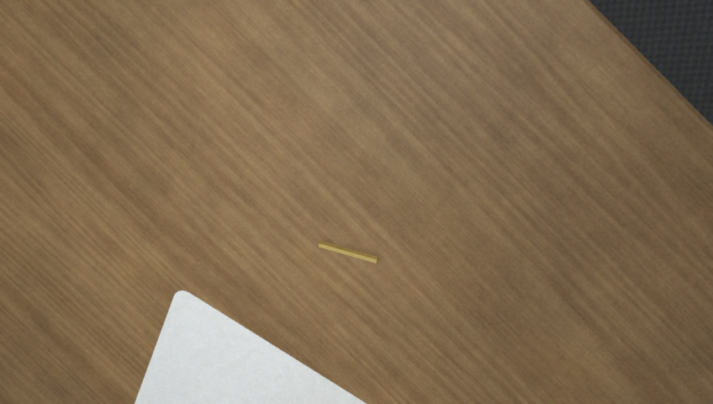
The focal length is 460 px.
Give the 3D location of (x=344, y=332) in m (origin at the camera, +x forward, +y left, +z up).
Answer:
(0.279, 0.007, -0.078)

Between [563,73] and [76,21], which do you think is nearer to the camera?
[563,73]

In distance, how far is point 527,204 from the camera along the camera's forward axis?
22.5 centimetres

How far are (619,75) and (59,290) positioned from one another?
0.377 m

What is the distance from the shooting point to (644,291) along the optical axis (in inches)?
8.76

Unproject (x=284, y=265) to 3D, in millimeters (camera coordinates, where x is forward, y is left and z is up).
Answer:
(276, 43, -38)

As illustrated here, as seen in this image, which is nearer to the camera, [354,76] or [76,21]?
[354,76]

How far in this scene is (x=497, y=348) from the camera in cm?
25.4

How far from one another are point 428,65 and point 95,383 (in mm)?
343

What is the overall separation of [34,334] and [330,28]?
333 millimetres

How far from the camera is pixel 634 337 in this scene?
231 millimetres

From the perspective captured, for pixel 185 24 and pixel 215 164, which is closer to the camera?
pixel 185 24

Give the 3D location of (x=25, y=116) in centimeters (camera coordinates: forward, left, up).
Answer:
(29.6, 21.1, 5.4)

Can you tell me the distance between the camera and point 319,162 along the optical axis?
24.9 cm

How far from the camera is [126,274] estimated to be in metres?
0.314

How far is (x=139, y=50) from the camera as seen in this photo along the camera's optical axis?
258 millimetres

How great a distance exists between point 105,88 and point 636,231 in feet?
0.965

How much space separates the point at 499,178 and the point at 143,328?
262 mm

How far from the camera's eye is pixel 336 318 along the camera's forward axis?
277 millimetres

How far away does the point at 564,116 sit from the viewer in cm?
20.8

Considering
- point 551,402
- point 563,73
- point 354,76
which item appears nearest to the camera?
point 563,73

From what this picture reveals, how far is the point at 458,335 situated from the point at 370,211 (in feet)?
0.280

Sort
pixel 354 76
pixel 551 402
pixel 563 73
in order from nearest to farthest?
pixel 563 73 → pixel 354 76 → pixel 551 402
